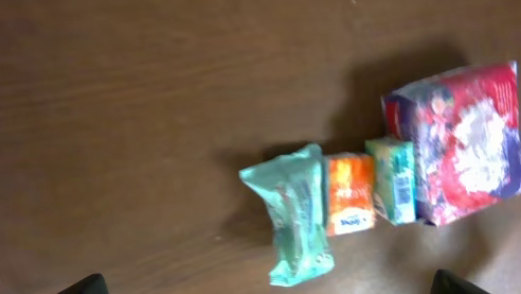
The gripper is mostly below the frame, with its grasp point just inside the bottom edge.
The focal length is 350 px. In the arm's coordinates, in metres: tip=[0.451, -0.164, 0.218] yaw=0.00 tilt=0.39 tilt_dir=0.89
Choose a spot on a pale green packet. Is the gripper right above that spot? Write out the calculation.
Pale green packet: at (286, 178)
Spot straight below the gripper: (207, 167)
Offset right in the image: about 0.066 m
Offset up in the image: about -0.007 m
Image right, in the arm's axes = (cos(yaw), sin(yaw)) = (cos(0.00), sin(0.00)) = (1.000, 0.000)
Image up, in the arm's axes = (-sin(yaw), cos(yaw)) = (0.000, 1.000)
Move = offset right * image right + offset up * image up = 0.066 * (1.000, 0.000) + (-0.007) * (0.000, 1.000) = (0.066, -0.007) m
Target = tip + move = (0.451, -0.164) + (0.066, -0.007) = (0.517, -0.171) m
Length of the move = sqrt(0.066^2 + (-0.007)^2) = 0.066 m
Lined up (within 0.02 m)? 0.066 >= 0.02, so no
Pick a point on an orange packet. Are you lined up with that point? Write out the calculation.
Orange packet: at (349, 168)
Spot straight below the gripper: (207, 167)
Offset right in the image: about 0.130 m
Offset up in the image: about 0.000 m
Image right, in the arm's axes = (cos(yaw), sin(yaw)) = (cos(0.00), sin(0.00)) = (1.000, 0.000)
Image up, in the arm's axes = (-sin(yaw), cos(yaw)) = (0.000, 1.000)
Move = offset right * image right + offset up * image up = 0.130 * (1.000, 0.000) + 0.000 * (0.000, 1.000) = (0.130, 0.000) m
Target = tip + move = (0.451, -0.164) + (0.130, 0.000) = (0.581, -0.164) m
Length of the move = sqrt(0.130^2 + 0.000^2) = 0.130 m
Lined up (within 0.02 m)? 0.130 >= 0.02, so no
